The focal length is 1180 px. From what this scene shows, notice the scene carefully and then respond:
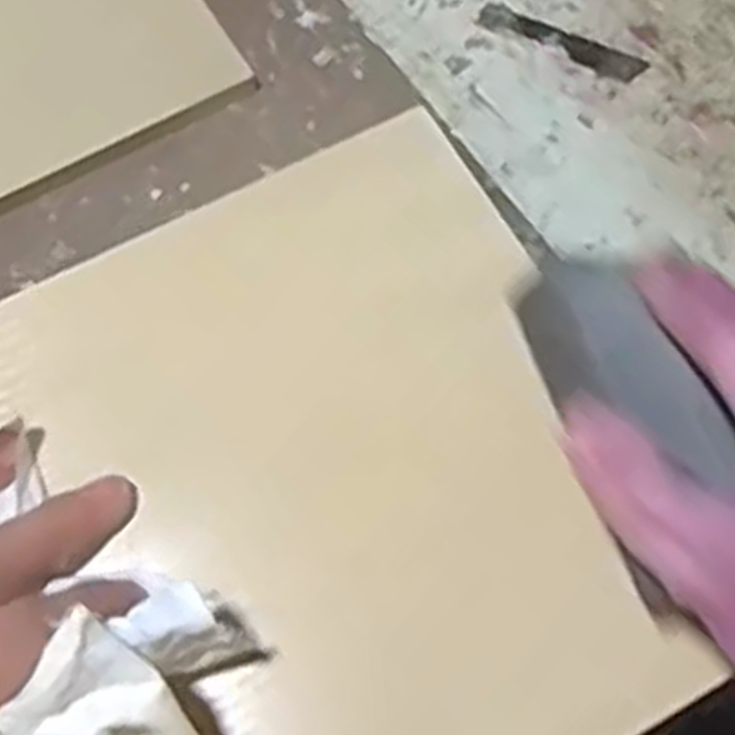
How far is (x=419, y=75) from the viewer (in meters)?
0.618

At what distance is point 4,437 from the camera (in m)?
0.330

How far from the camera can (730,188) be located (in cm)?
60.3

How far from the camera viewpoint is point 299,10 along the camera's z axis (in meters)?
0.613

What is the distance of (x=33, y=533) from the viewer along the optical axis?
0.315 meters

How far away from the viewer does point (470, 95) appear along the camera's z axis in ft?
2.030

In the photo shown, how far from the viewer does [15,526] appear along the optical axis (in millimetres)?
315

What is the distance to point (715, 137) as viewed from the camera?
2.020 feet

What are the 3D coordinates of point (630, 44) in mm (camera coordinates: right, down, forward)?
(142, -176, 634)

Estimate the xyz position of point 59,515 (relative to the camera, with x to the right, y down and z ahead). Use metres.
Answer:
(-0.084, 0.040, 0.321)

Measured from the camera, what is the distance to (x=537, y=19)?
2.086 ft
